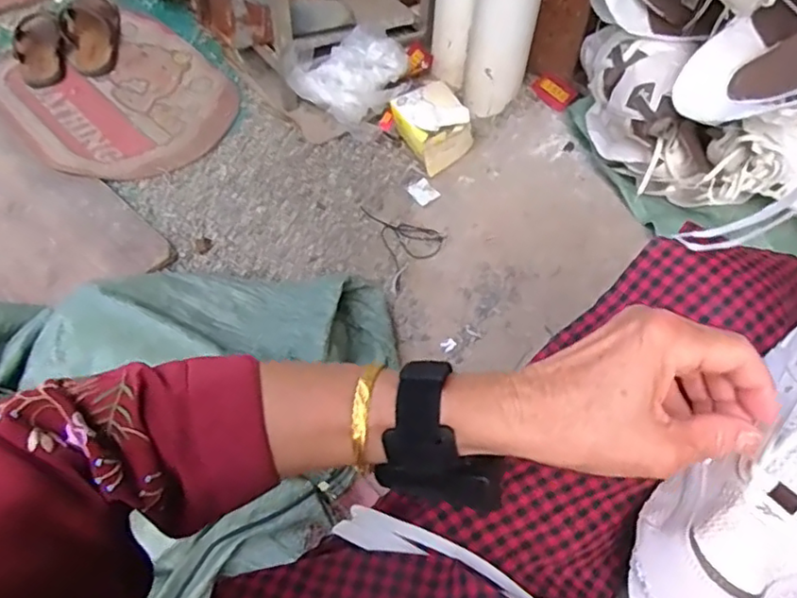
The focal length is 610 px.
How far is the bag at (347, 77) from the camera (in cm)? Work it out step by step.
Edge pixels: (304, 101), (395, 39)
Actual span ~ 21.3 cm
Apparent span = sqrt((395 - 304)**2 + (101 - 39)**2) = 110 px
Distance = focal length * actual span / apparent span = 610 * 21.3 / 110 = 118.1 cm
